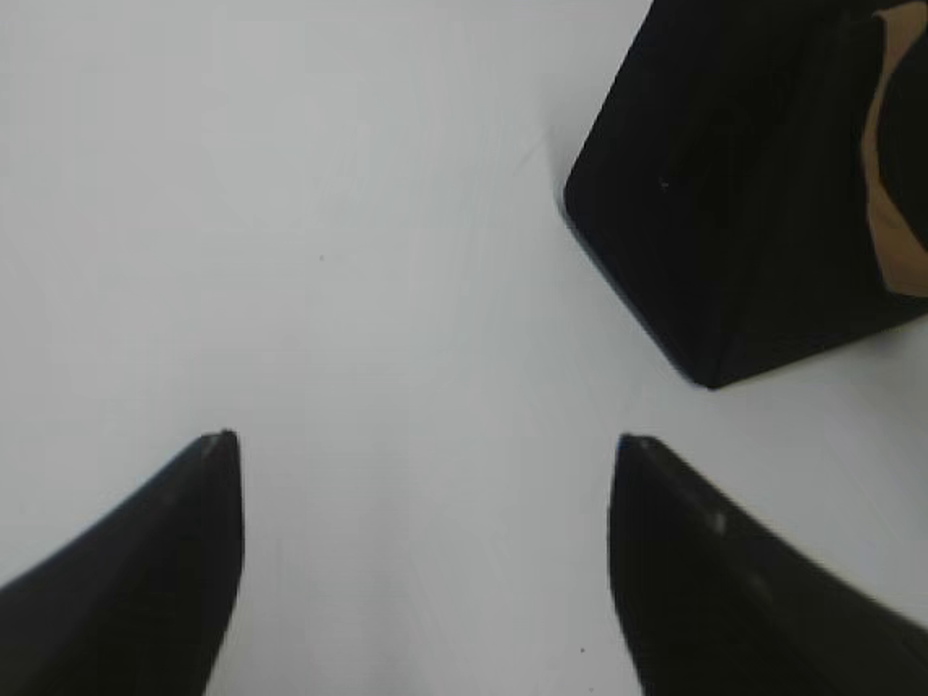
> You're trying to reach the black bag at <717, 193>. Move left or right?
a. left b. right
b. right
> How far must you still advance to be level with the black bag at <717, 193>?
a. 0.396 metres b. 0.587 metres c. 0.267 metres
c. 0.267 metres
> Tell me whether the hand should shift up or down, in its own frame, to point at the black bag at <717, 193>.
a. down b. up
a. down
